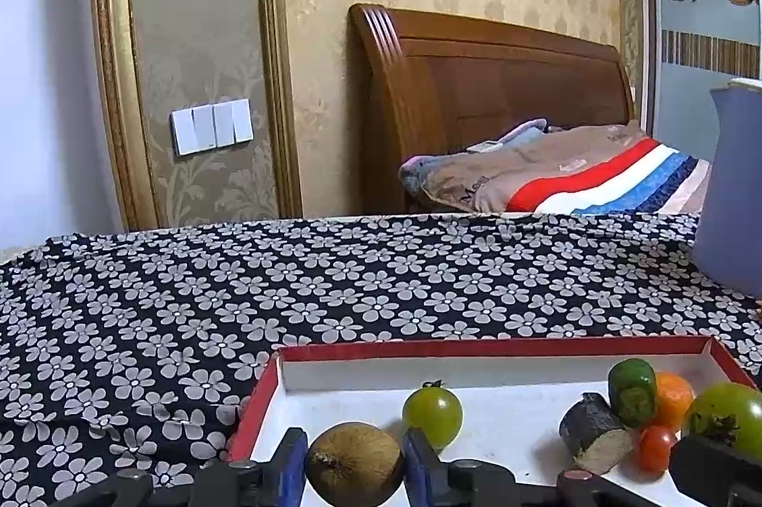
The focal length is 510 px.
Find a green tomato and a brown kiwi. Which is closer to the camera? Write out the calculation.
Green tomato: pixel (432, 407), depth ≈ 27.3 cm
Brown kiwi: pixel (353, 465), depth ≈ 13.5 cm
Compare the depths: 13.5 < 27.3
Closer: brown kiwi
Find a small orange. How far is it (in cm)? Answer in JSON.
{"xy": [671, 389], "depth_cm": 25.9}
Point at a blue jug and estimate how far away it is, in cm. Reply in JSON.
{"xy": [758, 240], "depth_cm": 40.8}
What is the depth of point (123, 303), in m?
0.473
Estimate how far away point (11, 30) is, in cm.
65.8
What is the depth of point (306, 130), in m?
1.141
